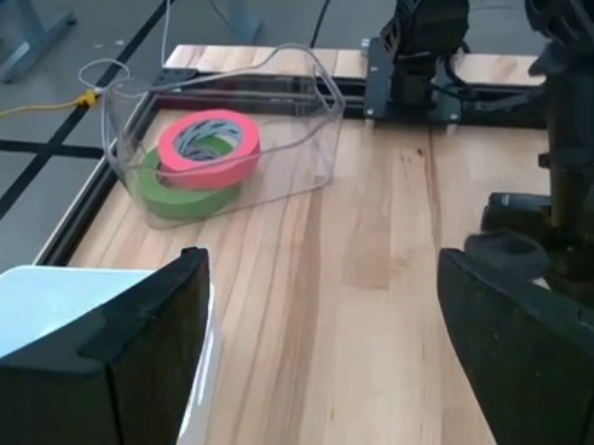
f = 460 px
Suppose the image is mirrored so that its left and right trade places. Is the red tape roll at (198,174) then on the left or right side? Right.
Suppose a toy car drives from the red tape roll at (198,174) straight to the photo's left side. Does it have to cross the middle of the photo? No.
